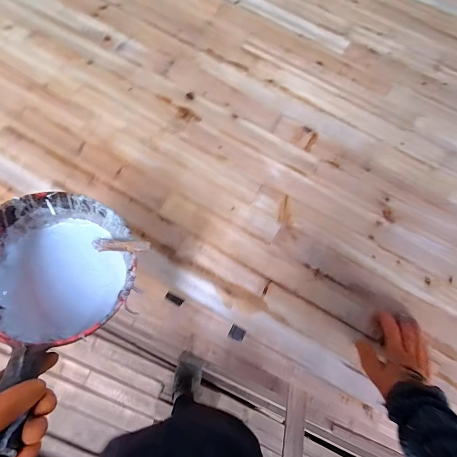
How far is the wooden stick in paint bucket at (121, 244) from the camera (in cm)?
46.2
